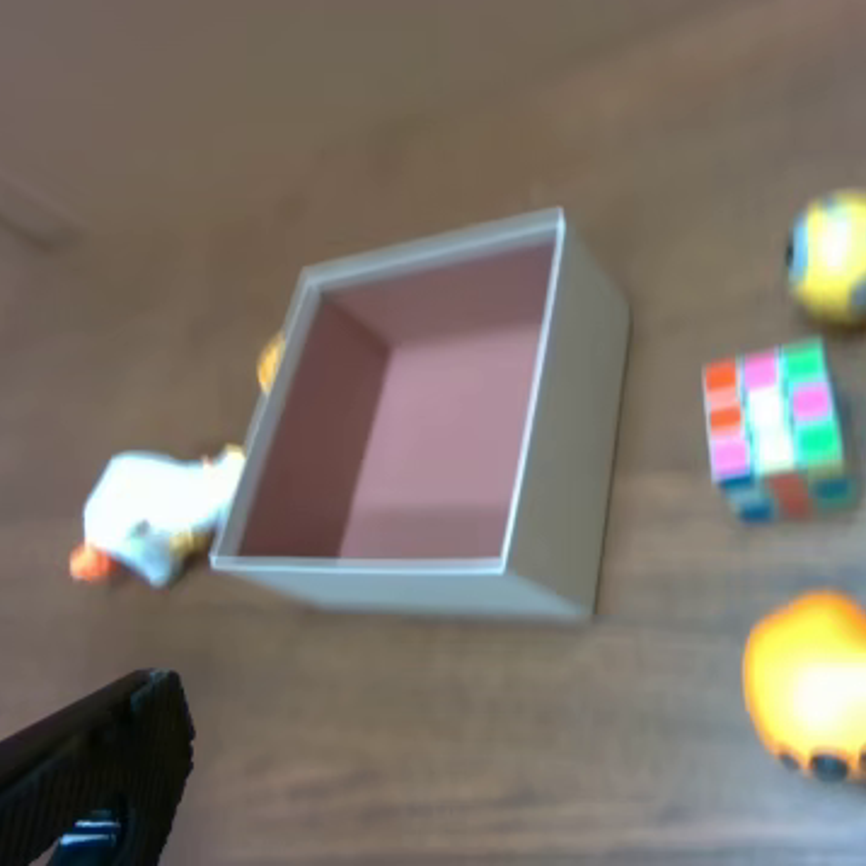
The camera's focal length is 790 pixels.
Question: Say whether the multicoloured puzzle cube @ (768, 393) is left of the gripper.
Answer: No.

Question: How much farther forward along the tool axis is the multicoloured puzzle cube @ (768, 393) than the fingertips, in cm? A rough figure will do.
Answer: Around 25 cm forward.

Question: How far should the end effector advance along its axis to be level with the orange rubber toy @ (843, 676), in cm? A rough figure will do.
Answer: 15 cm forward.

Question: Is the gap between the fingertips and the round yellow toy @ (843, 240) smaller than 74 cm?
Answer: Yes.

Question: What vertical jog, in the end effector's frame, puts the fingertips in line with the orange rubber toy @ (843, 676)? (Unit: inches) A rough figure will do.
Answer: Shift 5 in down.

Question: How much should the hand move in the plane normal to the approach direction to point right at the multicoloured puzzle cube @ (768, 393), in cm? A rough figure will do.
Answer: Go 10 cm right and 6 cm down.

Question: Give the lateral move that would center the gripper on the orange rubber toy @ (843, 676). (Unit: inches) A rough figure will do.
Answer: 4 in right or so.

